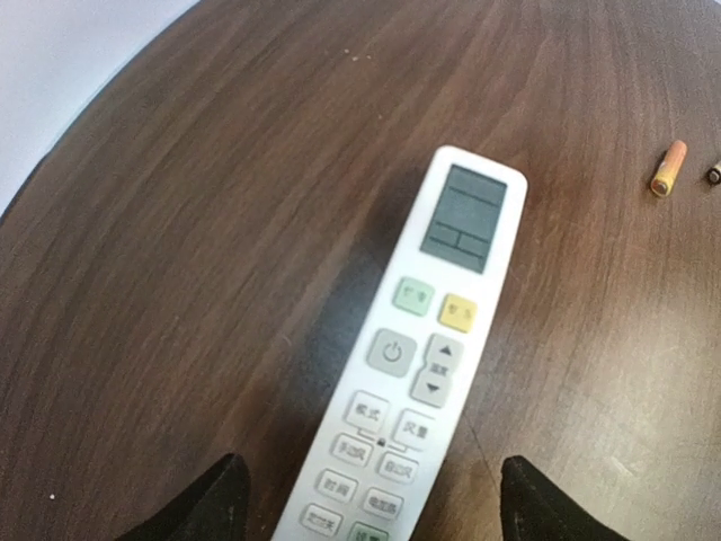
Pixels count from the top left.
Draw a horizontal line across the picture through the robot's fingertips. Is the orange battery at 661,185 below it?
no
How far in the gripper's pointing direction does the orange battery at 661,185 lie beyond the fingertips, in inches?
3.4 inches
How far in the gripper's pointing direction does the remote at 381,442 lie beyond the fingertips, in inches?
0.3 inches
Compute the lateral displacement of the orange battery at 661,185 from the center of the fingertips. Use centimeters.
13.9 centimeters right
